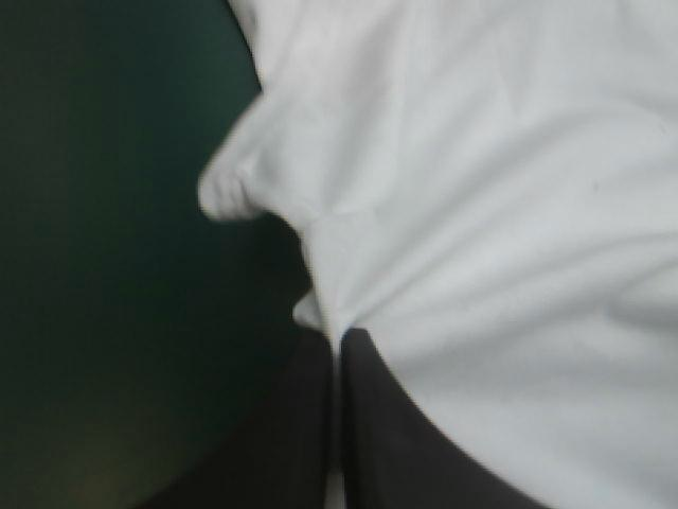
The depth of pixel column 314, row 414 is 3 inches.
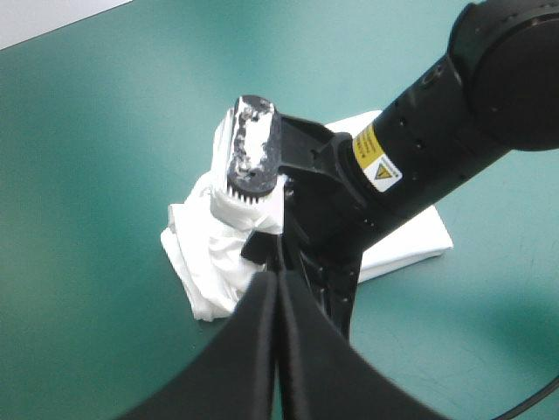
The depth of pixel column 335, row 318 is 11 inches.
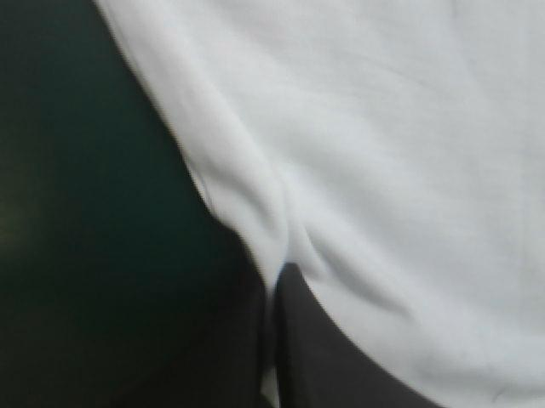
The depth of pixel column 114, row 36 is 4 inches.
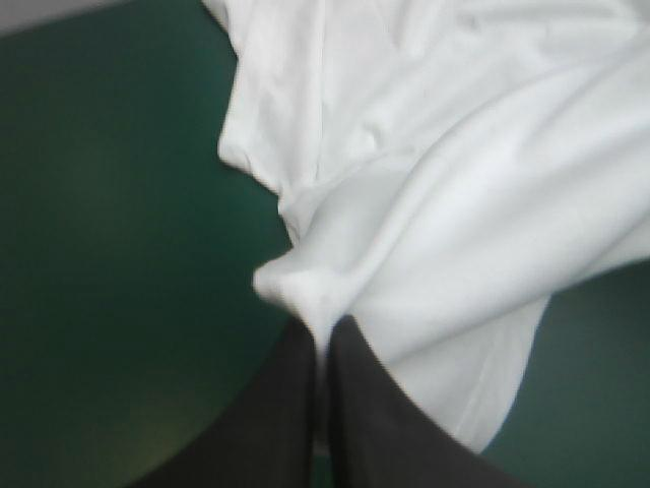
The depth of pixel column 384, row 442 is 3 inches.
